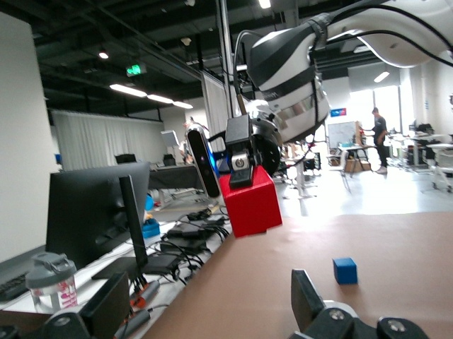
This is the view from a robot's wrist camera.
Question: If x-coordinates increased from the right edge toward the left edge, would the blue cube at x=345, y=270 have a higher x-coordinate than the red block at x=250, y=201?
Answer: No.

Question: To make 'the red block at x=250, y=201 is ___ the camera than the blue cube at x=345, y=270' true, which would you put in the blank, closer to or farther from?
Answer: Closer to.

Question: Which way would a fan aimed from the blue cube at x=345, y=270 at the red block at x=250, y=201 push the air, left or right as seen by the camera?
Answer: Left.

Question: Suppose a depth-based mist overlay is applied to the picture. Which of the blue cube at x=345, y=270 or the red block at x=250, y=201 would be hidden less by the mist?
Answer: The red block.

